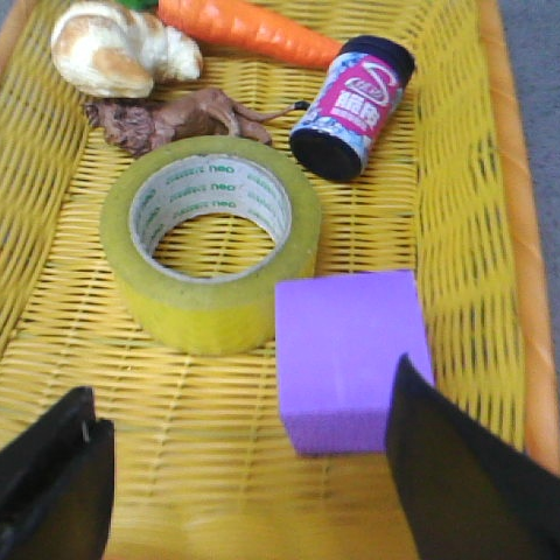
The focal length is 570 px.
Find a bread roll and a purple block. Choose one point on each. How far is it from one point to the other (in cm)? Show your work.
Bread roll: at (123, 49), depth ≈ 32.8 cm
Purple block: at (351, 357), depth ≈ 22.1 cm
Gap across the image ≈ 19.2 cm
Depth gap = 32.8 - 22.1 = 10.7 cm
Straight-line distance = sqrt(gap across the image^2 + depth gap^2) = sqrt(19.2^2 + 10.7^2) = 22.0 cm
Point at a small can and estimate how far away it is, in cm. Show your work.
Location: (355, 105)
Edge pixels: (315, 174), (386, 39)
Apparent size = sqrt((386 - 315)^2 + (174 - 39)^2) = 153 px
True size ≈ 8.9 cm
Distance from the camera = focal length * true size / apparent size = 570 * 8.9 / 153 = 33.2 cm
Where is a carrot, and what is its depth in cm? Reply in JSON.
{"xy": [250, 30], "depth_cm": 38.7}
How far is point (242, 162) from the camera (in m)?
0.309
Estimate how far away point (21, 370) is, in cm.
29.5
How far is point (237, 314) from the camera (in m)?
0.262
